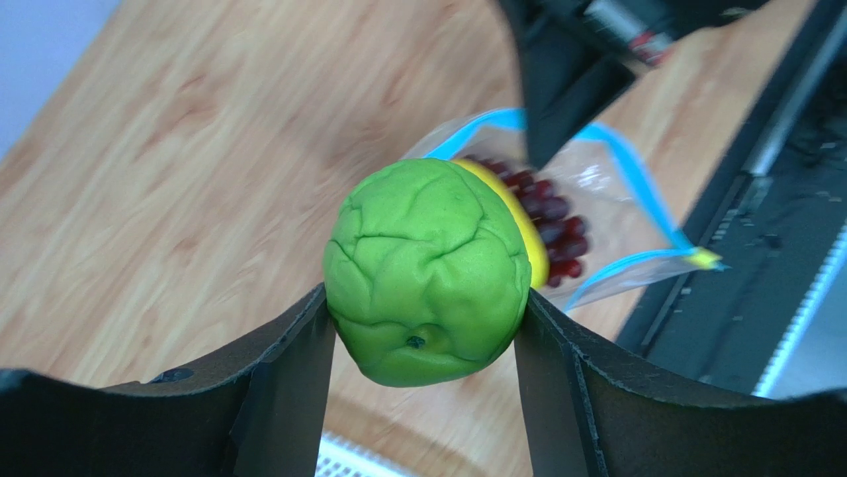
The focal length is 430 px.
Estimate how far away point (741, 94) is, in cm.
50.1
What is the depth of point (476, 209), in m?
0.126
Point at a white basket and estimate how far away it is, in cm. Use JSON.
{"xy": [345, 459], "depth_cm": 38.0}
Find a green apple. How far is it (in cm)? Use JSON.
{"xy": [427, 270], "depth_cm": 11.6}
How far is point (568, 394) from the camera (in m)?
0.090
